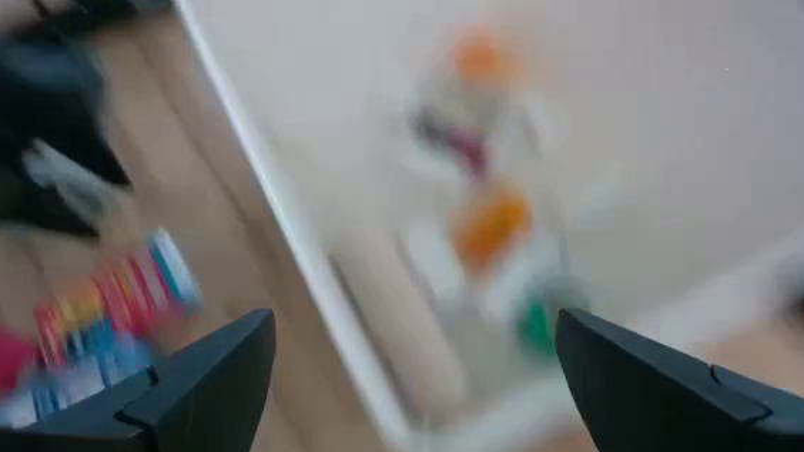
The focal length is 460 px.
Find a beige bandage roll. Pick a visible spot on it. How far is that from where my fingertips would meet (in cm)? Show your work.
Where the fingertips would meet: pixel (429, 335), depth: about 10.9 cm
Beige bandage roll: pixel (397, 312), depth: about 36.8 cm
Forward = object depth - fingertip depth = 36.8 - 10.9 = 25.9 cm
Right of the fingertips: about 0.0 cm
Down from the fingertips: about 2.6 cm
Total distance = sqrt(forward^2 + right^2 + down^2) = sqrt(25.9^2 + 0.0^2 + 2.6^2) = 26.0 cm
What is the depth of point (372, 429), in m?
0.362
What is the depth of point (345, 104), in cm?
49.4
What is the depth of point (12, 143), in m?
0.335
